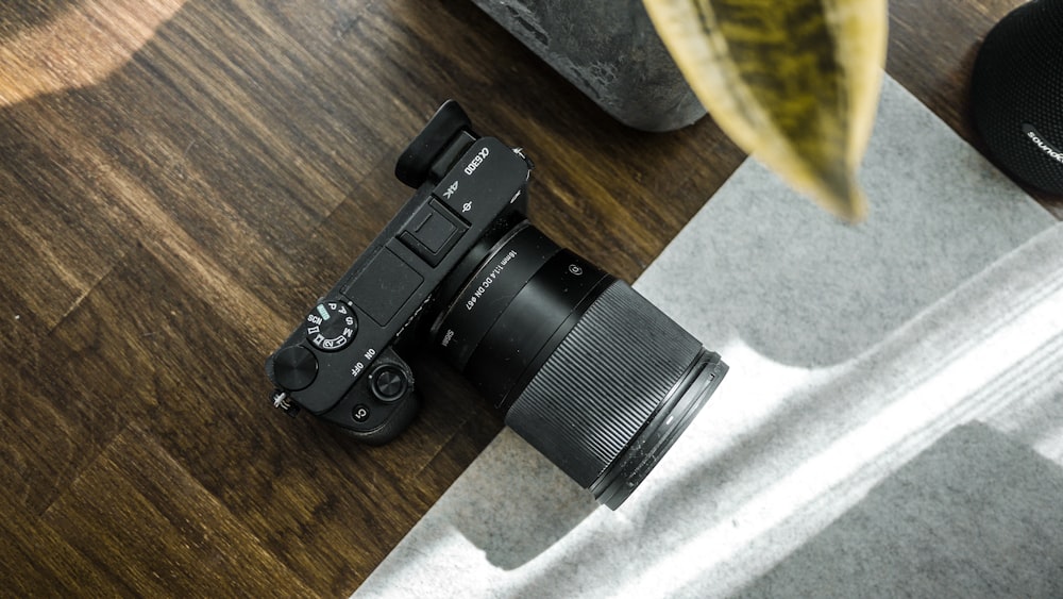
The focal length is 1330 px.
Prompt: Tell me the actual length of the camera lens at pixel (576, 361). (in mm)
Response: 95 millimeters

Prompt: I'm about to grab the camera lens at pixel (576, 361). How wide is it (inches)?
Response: 2.6 inches

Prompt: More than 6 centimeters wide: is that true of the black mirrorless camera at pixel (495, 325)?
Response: yes

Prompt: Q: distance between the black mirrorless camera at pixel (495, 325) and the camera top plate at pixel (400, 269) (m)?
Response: 0.040 meters

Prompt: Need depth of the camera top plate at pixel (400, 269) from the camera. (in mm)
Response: 467 millimeters

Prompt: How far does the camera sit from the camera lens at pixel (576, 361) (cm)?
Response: 47.8 centimeters

